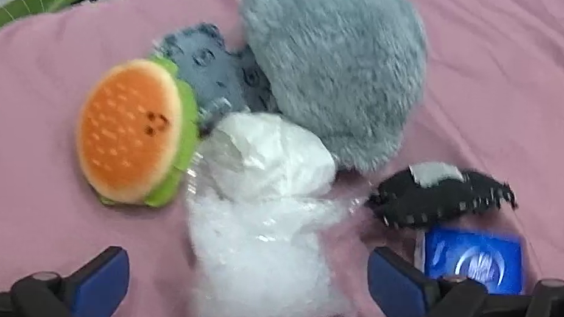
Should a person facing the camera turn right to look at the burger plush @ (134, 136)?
Yes.
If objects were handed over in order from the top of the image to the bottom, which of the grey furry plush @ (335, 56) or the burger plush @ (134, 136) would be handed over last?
The burger plush.
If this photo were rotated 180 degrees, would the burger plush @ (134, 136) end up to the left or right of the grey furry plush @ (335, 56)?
Right.
